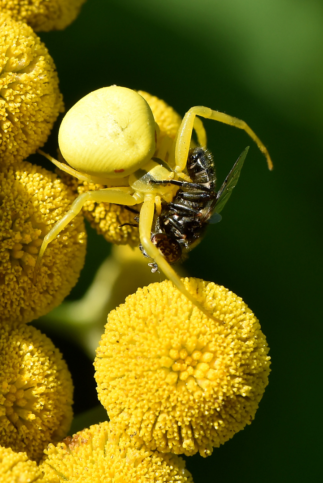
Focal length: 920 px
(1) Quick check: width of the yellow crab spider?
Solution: 13 millimetres.
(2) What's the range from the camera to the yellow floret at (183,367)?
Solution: 44 millimetres.
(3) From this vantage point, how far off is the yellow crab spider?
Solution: 49 millimetres.
